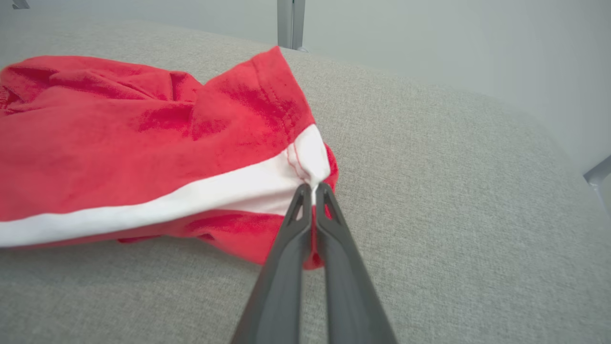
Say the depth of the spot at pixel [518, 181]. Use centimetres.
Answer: 22.2
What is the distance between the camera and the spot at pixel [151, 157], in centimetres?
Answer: 13.5
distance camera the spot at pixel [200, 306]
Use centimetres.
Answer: 13.5
